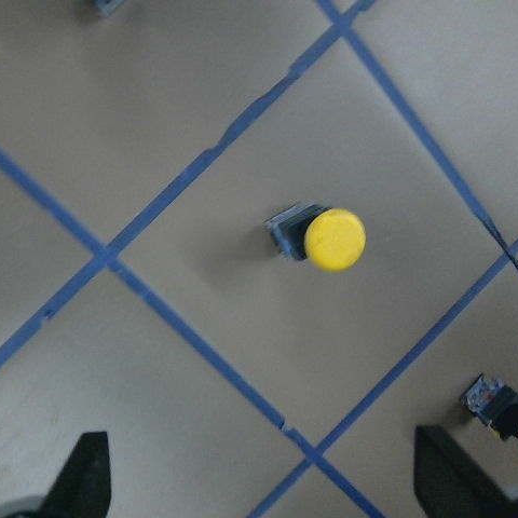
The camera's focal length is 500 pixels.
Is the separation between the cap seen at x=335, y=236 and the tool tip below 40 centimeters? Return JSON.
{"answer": true}
